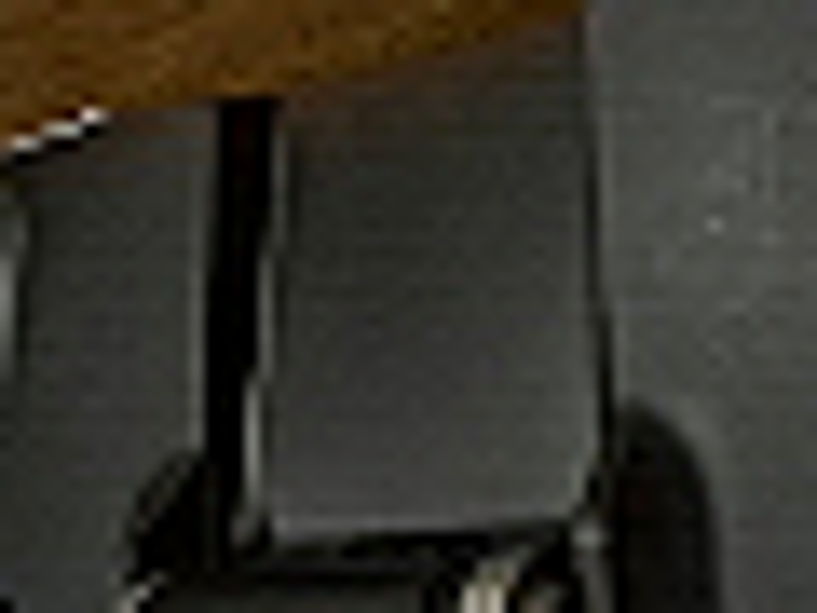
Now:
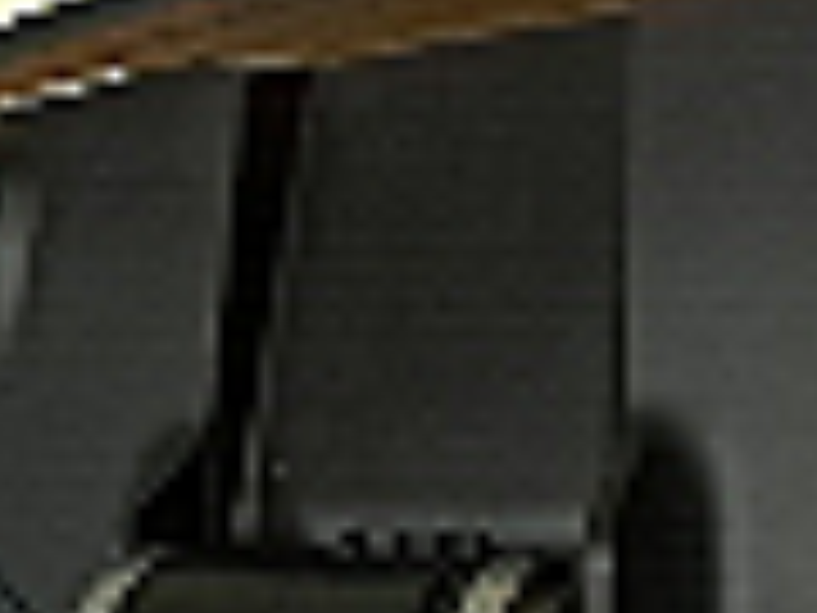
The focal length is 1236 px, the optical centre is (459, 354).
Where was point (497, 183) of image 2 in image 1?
[469, 192]
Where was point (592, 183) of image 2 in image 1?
[562, 184]
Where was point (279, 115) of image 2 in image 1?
[251, 144]
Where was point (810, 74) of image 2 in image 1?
[764, 57]
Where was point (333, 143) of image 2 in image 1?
[307, 167]
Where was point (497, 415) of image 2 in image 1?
[486, 418]
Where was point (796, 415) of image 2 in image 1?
[777, 390]
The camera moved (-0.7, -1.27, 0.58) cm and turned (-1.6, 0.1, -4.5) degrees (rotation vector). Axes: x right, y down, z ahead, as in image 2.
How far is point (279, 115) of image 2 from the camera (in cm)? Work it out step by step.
Same point in image 1: (251, 144)
Lens distortion: small
Corrected for the turn = (251, 144) rotated by (1.6, -0.1, 4.5) degrees = (266, 92)
Disparity in y = 92 - 115 = -23 px
Pixels from centre = 92 - 354 = -262 px
Depth = (focal length * move down - pixels from centre * move ahead) / disparity = (1236 * (-1.27) - (-262) * 0.58) / (-23) = (-1569.72 - (-151.96)) / (-23) = -1417.76 / (-23) = 61.6 cm
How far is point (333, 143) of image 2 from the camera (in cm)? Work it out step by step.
Same point in image 1: (307, 167)
Lens distortion: small
Corrected for the turn = (307, 167) rotated by (1.6, -0.1, 4.5) degrees = (321, 120)
Disparity in y = 120 - 143 = -23 px
Pixels from centre = 120 - 354 = -234 px
Depth = (focal length * move down - pixels from centre * move ahead) / disparity = (1236 * (-1.27) - (-234) * 0.58) / (-23) = (-1569.72 - (-135.72)) / (-23) = -1434 / (-23) = 62.3 cm
